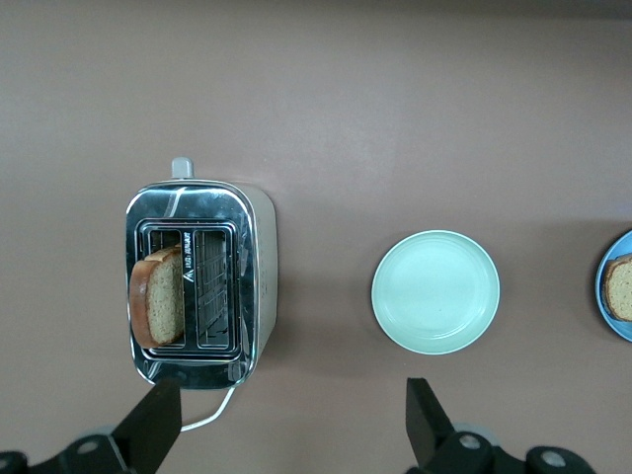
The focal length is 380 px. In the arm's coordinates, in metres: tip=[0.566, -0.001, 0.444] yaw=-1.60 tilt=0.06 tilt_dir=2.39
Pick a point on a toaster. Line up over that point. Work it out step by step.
Toaster: at (222, 222)
Where the gripper would land: (324, 241)
Error right in the image ≈ -0.108 m
Error up in the image ≈ 0.048 m
Image right, in the arm's axes = (cos(yaw), sin(yaw)) = (cos(-1.60), sin(-1.60)) = (-0.029, -1.000)
Image up, in the arm's axes = (-sin(yaw), cos(yaw)) = (1.000, -0.029)
Move = error right * image right + error up * image up = -0.108 * (-0.029, -1.000) + 0.048 * (1.000, -0.029) = (0.051, 0.107) m
New position = tip + move = (0.566, -0.001) + (0.051, 0.107) = (0.617, 0.106) m
Distance to move = sqrt(0.051^2 + 0.107^2) = 0.119 m
Lined up before moving (within 0.02 m)? 0.119 >= 0.02, so no
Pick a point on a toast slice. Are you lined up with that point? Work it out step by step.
Toast slice: at (156, 306)
Where the gripper would land: (324, 241)
Error right in the image ≈ -0.177 m
Error up in the image ≈ -0.039 m
Image right, in the arm's axes = (cos(yaw), sin(yaw)) = (cos(-1.60), sin(-1.60)) = (-0.029, -1.000)
Image up, in the arm's axes = (-sin(yaw), cos(yaw)) = (1.000, -0.029)
Move = error right * image right + error up * image up = -0.177 * (-0.029, -1.000) + (-0.039) * (1.000, -0.029) = (-0.034, 0.178) m
New position = tip + move = (0.566, -0.001) + (-0.034, 0.178) = (0.532, 0.177) m
Distance to move = sqrt((-0.034)^2 + 0.178^2) = 0.181 m
Lined up (within 0.02 m)? 0.181 >= 0.02, so no
